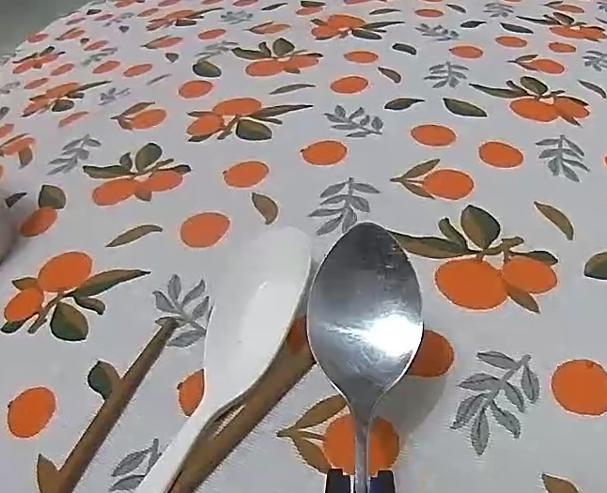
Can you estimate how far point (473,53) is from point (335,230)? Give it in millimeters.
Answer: 193 mm
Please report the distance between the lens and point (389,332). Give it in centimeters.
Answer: 14.5 cm
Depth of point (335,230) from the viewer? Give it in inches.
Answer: 9.1 in
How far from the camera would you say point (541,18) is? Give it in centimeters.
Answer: 39.7 cm
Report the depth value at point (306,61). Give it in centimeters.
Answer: 35.8 cm
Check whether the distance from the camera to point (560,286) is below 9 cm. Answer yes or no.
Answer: No
